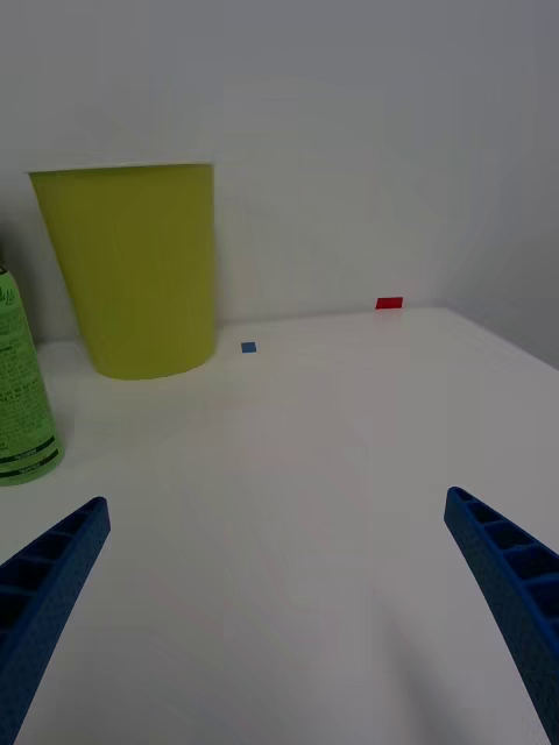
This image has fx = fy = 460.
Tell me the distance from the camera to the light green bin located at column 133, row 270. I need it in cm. 47.1 cm
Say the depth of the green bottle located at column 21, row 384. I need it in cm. 33.6 cm
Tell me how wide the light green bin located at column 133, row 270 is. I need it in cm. 16.8 cm
